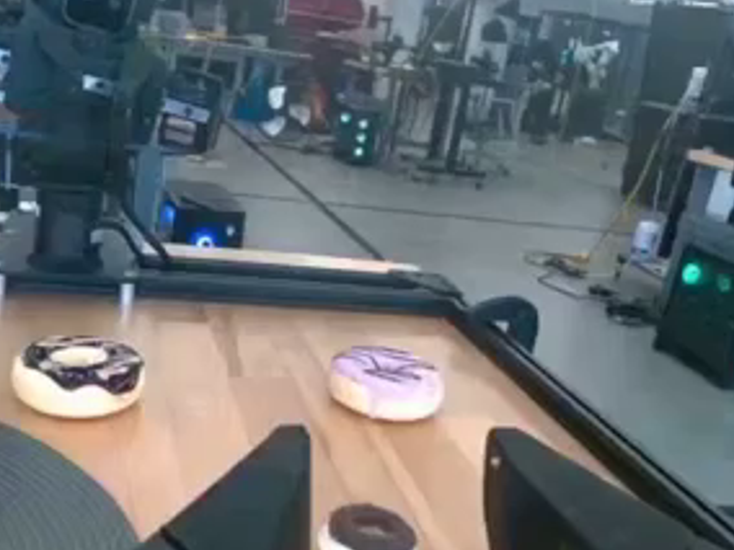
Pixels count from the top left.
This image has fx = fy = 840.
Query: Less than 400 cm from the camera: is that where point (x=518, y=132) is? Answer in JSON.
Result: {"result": false}
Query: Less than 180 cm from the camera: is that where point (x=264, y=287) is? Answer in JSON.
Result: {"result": true}
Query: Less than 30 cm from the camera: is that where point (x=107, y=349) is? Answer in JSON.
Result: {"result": false}
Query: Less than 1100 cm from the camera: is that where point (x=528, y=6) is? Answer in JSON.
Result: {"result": true}
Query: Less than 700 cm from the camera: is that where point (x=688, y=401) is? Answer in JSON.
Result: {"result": true}
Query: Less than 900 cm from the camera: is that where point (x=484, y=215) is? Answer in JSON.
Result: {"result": true}
